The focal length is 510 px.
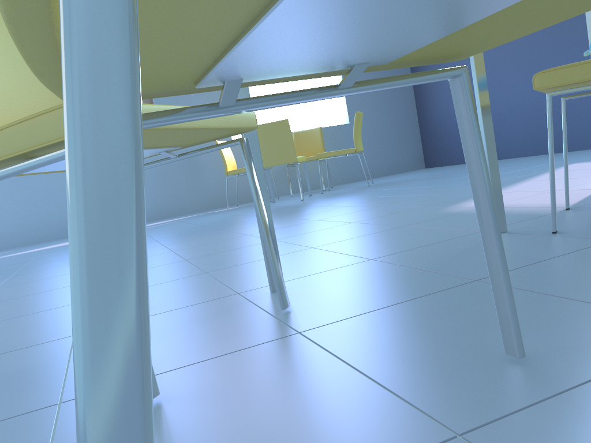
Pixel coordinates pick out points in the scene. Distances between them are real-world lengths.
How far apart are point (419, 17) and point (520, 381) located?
39 centimetres

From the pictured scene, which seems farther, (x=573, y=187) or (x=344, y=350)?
(x=573, y=187)

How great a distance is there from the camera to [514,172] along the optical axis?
130 inches

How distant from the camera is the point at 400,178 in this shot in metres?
5.16

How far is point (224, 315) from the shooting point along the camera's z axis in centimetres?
100

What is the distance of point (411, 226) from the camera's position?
1.75 m

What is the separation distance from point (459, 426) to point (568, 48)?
4.78 metres

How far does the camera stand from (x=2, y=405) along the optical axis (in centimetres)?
72

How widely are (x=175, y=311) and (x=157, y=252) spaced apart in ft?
4.21

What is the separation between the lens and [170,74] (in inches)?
13.6

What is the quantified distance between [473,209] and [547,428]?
155 centimetres

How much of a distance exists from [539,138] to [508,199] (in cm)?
328

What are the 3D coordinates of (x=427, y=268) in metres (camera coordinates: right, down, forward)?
(0.28, 0.10, 1.09)

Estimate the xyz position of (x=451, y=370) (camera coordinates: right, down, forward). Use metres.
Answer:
(0.18, 0.17, 0.58)

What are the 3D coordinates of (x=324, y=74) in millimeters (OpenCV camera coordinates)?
(27, -135, 471)

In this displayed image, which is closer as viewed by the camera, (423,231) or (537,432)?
(537,432)

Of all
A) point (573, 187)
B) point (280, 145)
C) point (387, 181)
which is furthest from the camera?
point (387, 181)

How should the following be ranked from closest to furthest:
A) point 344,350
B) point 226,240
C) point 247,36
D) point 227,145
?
point 247,36
point 344,350
point 227,145
point 226,240

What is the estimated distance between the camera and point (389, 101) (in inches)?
251

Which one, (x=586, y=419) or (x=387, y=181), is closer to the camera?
(x=586, y=419)

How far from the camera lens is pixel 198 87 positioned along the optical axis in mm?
392

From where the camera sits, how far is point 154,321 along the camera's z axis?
1054 millimetres

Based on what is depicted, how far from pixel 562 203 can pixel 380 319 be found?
45.3 inches
